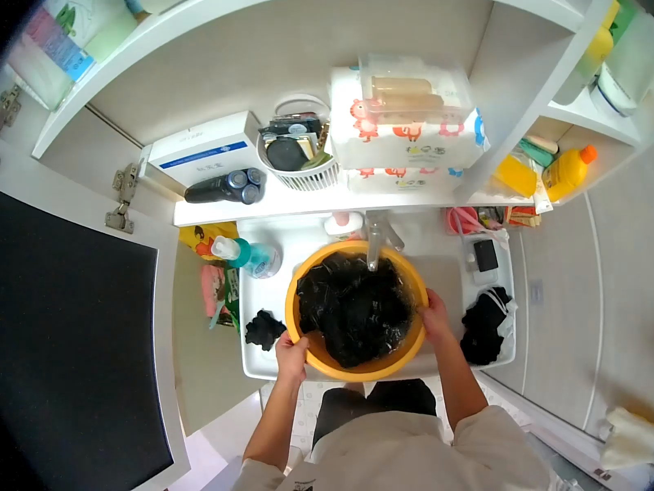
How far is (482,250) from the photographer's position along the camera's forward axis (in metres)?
0.603

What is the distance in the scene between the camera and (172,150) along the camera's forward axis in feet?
1.009

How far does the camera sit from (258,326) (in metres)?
0.688

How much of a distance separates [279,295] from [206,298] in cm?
46.6

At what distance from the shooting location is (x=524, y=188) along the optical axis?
0.293 m

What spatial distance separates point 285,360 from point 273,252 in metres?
0.300

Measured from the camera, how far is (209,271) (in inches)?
40.31

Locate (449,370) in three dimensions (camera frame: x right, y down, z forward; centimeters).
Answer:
(24.9, 26.2, 43.2)

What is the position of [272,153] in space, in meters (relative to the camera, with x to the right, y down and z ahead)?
(-0.075, -0.123, 0.322)

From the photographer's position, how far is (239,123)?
11.41 inches

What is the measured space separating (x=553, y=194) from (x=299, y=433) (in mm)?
1721

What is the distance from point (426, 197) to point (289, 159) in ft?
0.678

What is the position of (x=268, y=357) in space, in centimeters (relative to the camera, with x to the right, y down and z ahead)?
(-17.9, 33.3, 68.9)

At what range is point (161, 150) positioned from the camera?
0.314 metres

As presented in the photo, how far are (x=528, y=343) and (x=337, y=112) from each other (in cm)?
74.2

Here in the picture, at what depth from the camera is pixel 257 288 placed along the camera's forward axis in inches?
28.30

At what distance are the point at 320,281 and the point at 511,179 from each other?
0.470 m

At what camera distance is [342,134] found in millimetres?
210
